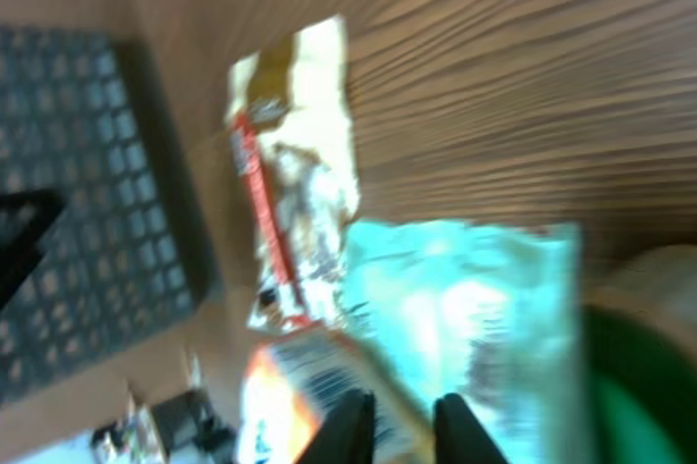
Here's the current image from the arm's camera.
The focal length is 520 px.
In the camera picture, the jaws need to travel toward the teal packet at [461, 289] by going up.
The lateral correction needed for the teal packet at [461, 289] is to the right.
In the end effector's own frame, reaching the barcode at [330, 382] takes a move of 2.2cm to the left, 2.5cm down and 3.8cm forward.
